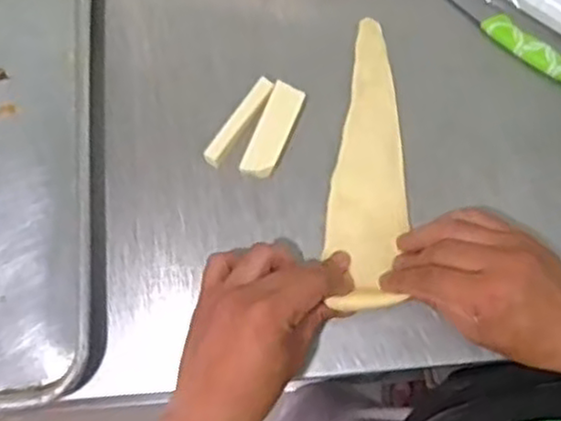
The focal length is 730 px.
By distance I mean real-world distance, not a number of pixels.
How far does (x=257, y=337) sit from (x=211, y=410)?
2.03 inches

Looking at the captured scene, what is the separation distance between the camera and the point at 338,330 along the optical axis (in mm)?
523

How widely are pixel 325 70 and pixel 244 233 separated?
0.144 m

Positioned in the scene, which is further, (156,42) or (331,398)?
(331,398)

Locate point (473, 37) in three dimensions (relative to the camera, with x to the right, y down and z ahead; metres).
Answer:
(0.155, -0.139, 0.571)

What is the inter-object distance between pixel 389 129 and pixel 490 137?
0.080m

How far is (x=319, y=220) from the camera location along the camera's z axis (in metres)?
0.547

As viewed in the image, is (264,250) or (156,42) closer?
(264,250)

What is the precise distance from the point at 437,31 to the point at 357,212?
166mm

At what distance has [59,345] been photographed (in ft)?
1.788

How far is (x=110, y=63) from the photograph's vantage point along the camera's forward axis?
592 mm

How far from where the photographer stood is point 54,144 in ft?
1.862

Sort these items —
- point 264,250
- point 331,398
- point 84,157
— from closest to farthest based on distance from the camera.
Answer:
point 264,250 → point 84,157 → point 331,398

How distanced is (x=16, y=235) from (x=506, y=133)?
0.380 meters

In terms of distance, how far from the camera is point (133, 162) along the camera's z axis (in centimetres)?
56.7

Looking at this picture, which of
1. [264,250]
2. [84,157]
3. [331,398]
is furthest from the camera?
[331,398]

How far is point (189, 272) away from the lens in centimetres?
54.4

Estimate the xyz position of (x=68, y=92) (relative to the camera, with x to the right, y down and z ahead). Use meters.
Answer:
(-0.163, -0.091, 0.580)

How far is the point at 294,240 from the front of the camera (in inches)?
21.52

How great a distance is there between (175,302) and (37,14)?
0.263 metres

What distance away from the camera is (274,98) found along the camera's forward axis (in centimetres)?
56.2

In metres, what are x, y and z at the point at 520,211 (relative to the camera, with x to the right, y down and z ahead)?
(0.183, 0.001, 0.542)

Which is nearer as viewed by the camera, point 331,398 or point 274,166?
point 274,166
